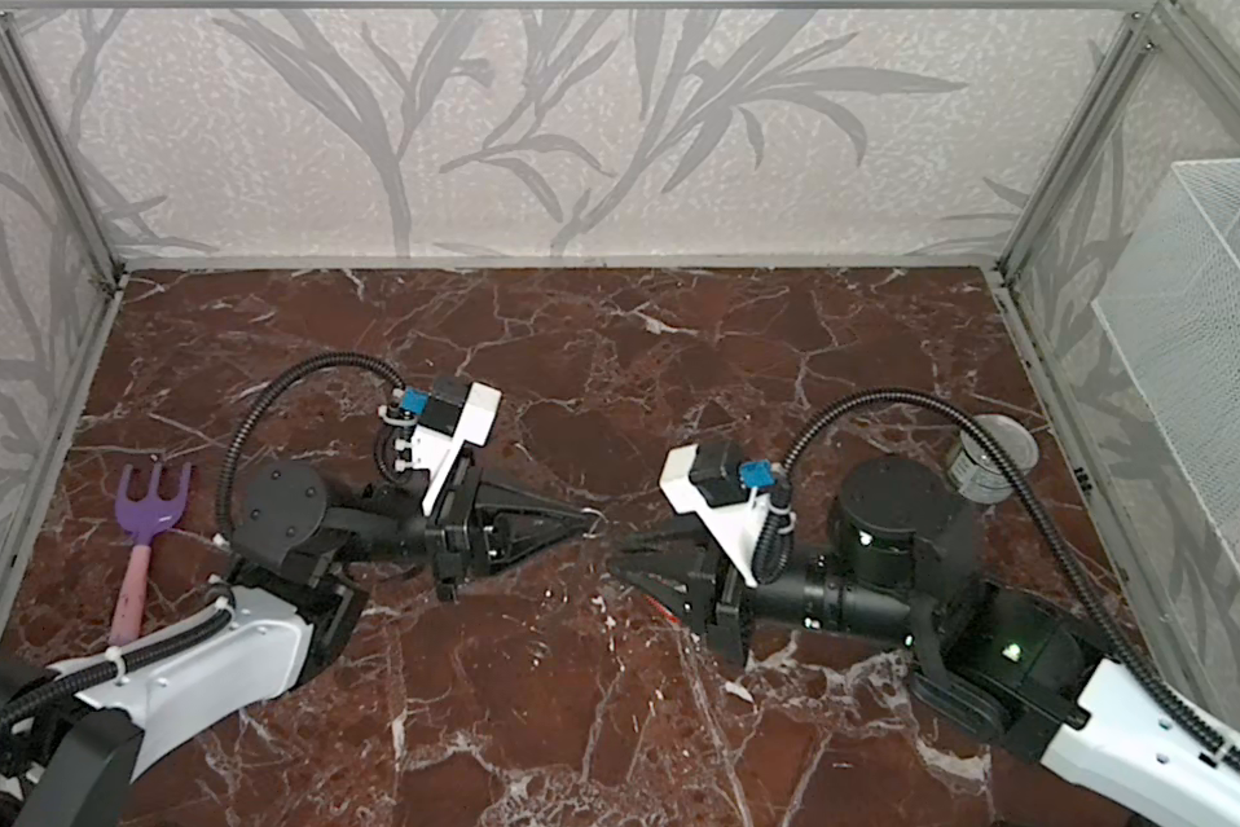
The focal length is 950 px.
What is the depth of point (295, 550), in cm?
60.2
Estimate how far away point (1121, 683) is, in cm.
50.2
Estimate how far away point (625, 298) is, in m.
1.207
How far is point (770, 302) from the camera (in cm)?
120.3
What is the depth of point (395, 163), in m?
1.169
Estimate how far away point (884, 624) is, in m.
0.570
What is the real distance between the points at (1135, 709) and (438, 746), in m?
0.560
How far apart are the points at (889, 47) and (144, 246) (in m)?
0.947
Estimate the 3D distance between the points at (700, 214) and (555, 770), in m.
0.697
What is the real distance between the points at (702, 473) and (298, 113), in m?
0.738
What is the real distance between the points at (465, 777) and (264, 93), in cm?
75.2
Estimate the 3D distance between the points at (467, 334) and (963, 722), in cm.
74.7
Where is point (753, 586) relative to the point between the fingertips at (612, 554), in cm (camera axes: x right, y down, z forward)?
8.0, 0.3, -7.6
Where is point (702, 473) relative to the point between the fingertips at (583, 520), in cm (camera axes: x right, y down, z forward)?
6.4, -4.6, -9.6
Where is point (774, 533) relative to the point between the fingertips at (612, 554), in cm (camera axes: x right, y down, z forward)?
8.7, -3.3, -9.6
